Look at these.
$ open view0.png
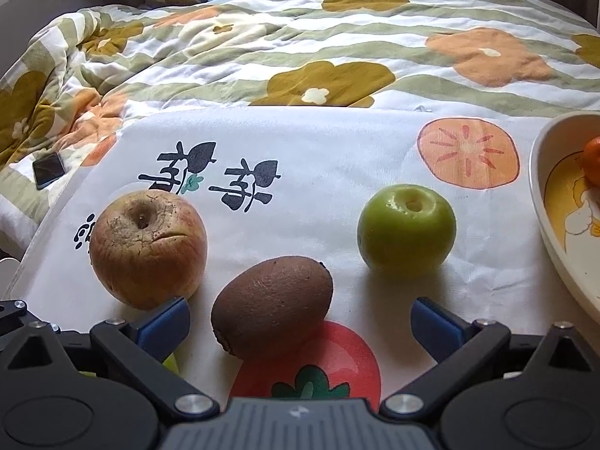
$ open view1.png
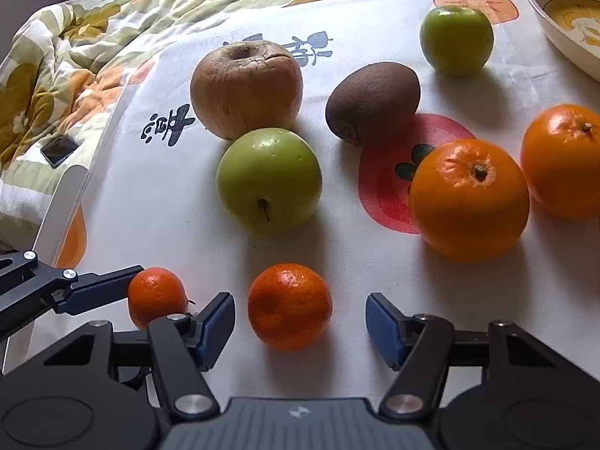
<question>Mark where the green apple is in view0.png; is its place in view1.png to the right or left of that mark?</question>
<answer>left</answer>
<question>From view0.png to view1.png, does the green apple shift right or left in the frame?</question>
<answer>left</answer>
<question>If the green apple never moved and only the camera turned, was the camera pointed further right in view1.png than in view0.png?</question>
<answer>yes</answer>
